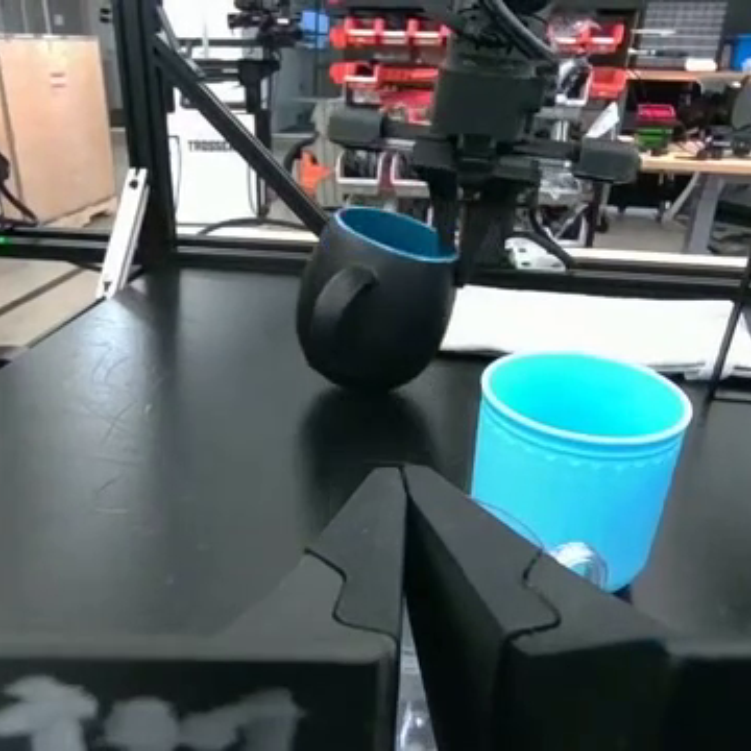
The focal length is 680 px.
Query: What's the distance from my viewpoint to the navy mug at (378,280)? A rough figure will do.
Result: That's 408 millimetres.
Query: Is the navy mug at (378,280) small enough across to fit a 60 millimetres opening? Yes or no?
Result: no
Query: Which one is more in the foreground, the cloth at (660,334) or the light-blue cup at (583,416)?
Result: That would be the light-blue cup.
